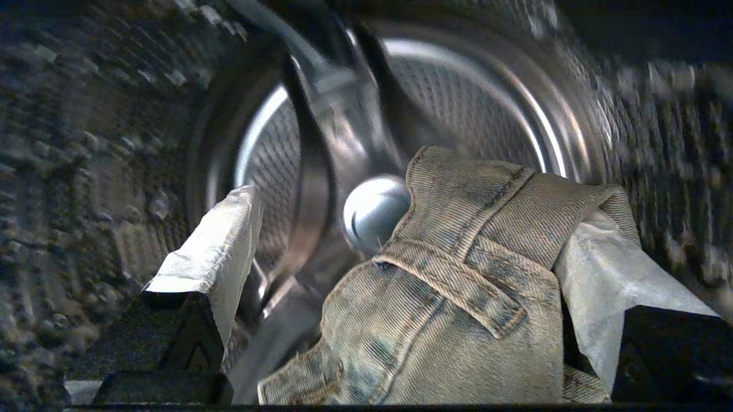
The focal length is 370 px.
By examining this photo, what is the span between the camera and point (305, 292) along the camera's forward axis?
0.60 meters

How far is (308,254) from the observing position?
59.6 cm

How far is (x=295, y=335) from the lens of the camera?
21.64 inches

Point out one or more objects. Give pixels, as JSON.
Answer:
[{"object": "denim waistband", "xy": [458, 309]}, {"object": "drum", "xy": [458, 96]}]
